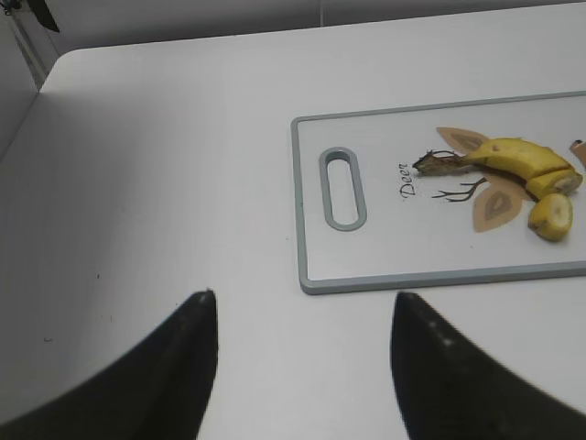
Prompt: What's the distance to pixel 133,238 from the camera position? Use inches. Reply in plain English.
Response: From the lens, pixel 133,238 is about 17.1 inches away.

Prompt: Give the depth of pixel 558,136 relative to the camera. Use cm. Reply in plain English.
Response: The z-distance from the camera to pixel 558,136 is 47.6 centimetres.

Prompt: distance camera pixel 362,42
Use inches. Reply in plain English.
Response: Relative to the camera, pixel 362,42 sits at a depth of 24.6 inches.

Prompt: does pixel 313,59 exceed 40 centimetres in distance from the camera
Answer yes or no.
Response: yes

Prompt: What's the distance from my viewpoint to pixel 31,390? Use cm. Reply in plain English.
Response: Pixel 31,390 is at a depth of 34.6 centimetres.

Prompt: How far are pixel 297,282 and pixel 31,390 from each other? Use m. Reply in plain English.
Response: The 3D distance between pixel 297,282 and pixel 31,390 comes to 0.221 metres.

